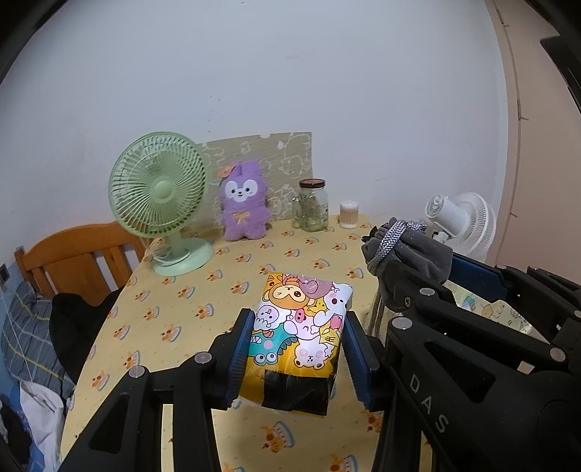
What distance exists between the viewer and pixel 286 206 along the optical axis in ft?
2.42

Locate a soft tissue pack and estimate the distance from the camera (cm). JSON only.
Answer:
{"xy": [301, 331], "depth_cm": 10.3}

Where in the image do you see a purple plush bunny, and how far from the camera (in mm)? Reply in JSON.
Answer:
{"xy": [243, 204], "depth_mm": 602}

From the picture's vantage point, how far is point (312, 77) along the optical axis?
1.887ft

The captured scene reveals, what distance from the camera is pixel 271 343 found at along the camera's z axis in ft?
0.32

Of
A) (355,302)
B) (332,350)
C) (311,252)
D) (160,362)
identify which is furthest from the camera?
(311,252)

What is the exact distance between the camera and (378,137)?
68.0 centimetres

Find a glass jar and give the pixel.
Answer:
(313, 205)

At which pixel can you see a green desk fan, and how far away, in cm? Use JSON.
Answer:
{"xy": [159, 196], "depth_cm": 37.8}

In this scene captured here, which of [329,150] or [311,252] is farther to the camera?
[329,150]

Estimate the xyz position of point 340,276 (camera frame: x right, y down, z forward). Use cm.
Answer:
(10.1, 8.1, 44.9)

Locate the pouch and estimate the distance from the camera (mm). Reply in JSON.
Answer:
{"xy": [409, 248], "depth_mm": 128}

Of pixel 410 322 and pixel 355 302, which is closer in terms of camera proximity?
pixel 410 322

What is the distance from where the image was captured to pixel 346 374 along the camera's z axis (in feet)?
0.82

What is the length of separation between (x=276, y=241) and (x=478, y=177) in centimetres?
99.4

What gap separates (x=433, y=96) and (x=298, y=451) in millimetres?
1044

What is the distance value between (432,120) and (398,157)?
0.23 m

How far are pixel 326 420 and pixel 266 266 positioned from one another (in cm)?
35.1

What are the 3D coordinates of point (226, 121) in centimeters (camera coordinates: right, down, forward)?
(-18.6, -33.5, 59.6)

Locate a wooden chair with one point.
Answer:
(77, 252)

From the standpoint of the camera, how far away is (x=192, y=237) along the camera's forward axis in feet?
2.06

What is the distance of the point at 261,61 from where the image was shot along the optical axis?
53.0cm

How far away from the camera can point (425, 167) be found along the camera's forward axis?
2.446 ft
